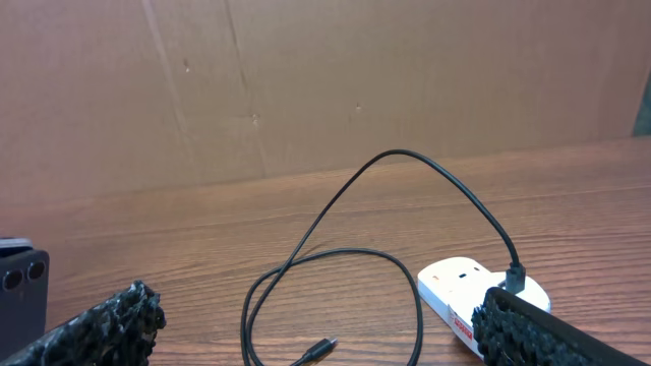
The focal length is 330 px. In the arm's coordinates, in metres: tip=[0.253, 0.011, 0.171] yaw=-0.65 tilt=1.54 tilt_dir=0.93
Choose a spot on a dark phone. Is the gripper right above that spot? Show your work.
Dark phone: at (23, 260)
Spot straight below the gripper: below the picture
Offset right in the picture ≈ -0.223 m
Offset up in the picture ≈ 0.112 m
Picture right, in the arm's axes = (cos(yaw), sin(yaw)) = (cos(-0.65), sin(-0.65)) = (0.796, -0.605)
Picture up, in the arm's axes = (-sin(yaw), cos(yaw)) = (0.605, 0.796)
Move = offset right × picture right + offset up × picture up = -0.223 × (0.796, -0.605) + 0.112 × (0.605, 0.796) = (-0.110, 0.224) m
Goal = tip + move = (0.253, 0.011) + (-0.110, 0.224) = (0.143, 0.235) m
Distance to move = √((-0.110)² + 0.224²) = 0.250 m
Lined up (within 0.02 m)? 0.250 ≥ 0.02, so no
